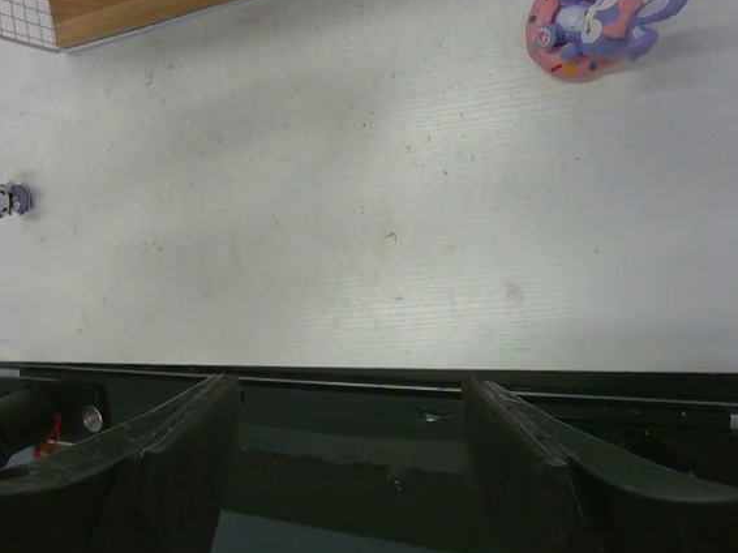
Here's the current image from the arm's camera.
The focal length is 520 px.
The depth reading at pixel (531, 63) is 336 millimeters.
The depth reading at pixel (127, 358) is 521 millimeters.
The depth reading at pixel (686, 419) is 333 millimeters.
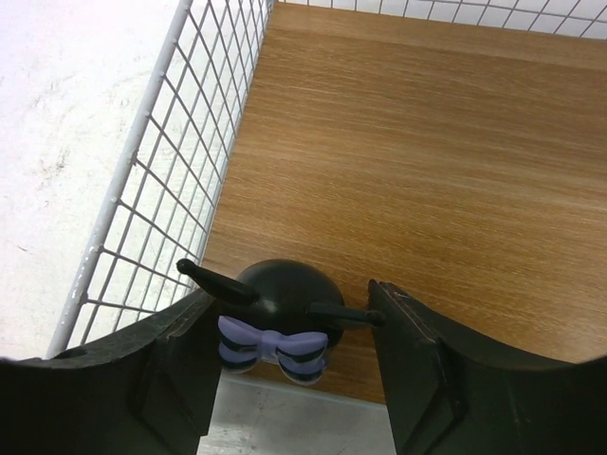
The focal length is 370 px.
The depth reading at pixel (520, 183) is 166 millimeters.
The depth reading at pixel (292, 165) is 174 millimeters.
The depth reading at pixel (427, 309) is 111 millimeters.
